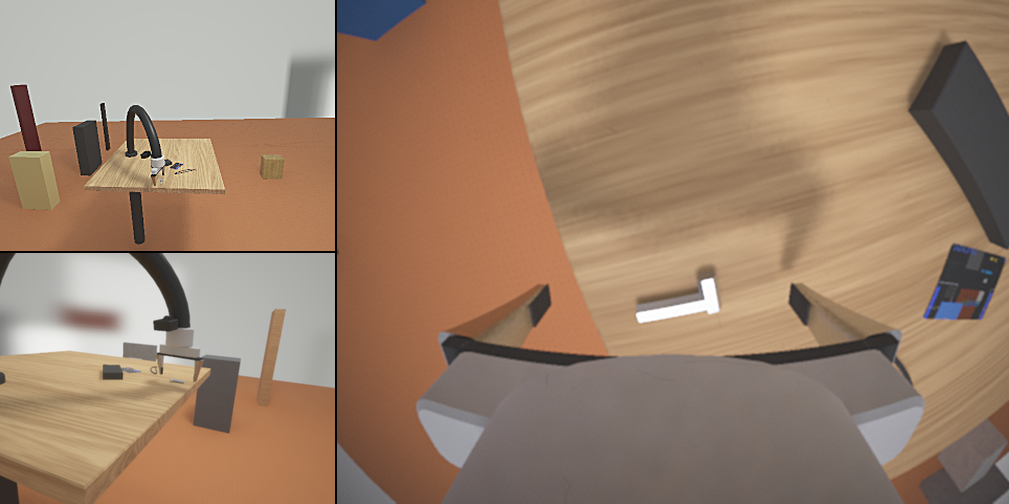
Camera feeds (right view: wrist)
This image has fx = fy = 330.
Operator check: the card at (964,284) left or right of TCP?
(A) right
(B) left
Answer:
(A)
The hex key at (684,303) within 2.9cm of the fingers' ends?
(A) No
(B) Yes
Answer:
(B)
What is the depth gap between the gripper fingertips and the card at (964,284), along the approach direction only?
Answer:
0.6in
